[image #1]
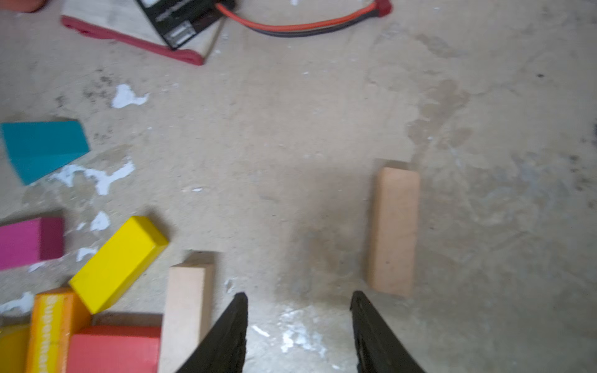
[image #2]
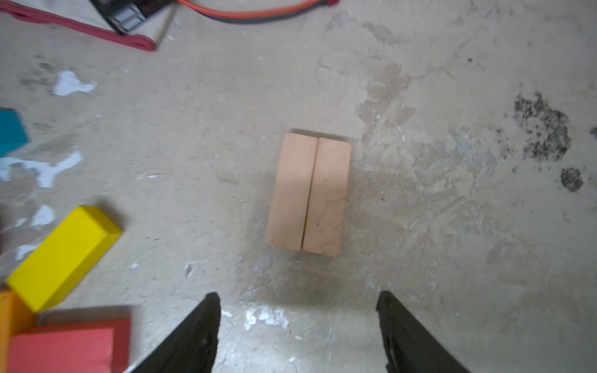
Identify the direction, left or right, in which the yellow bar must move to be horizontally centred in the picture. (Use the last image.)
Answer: right
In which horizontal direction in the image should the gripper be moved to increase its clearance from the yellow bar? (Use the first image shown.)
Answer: right
